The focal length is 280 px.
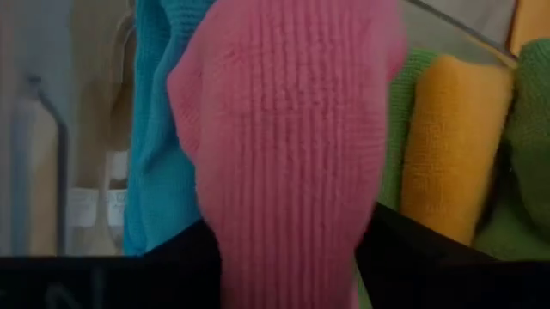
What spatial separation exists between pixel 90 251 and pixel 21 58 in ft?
0.324

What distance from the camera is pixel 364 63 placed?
6.3 centimetres

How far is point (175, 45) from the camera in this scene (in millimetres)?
91

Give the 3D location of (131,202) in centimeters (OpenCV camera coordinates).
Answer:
(-6.9, 2.1, 13.1)

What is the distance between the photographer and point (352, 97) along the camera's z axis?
0.202ft

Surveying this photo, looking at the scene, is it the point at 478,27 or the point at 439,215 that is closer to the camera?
the point at 439,215

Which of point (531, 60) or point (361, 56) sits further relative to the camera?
point (531, 60)

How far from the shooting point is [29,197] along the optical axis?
12.9cm

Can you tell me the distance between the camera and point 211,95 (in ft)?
0.208

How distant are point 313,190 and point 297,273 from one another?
0.020m

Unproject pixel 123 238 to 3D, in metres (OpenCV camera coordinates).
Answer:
(-0.082, 0.043, 0.147)

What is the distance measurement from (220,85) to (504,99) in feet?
0.392

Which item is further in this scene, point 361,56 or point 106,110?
point 106,110

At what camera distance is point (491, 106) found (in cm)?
11.3

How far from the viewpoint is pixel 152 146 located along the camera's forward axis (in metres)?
0.109

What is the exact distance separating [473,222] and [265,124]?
10.7 cm

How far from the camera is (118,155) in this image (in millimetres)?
139

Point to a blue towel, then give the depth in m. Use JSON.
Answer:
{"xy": [160, 129], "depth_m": 0.106}
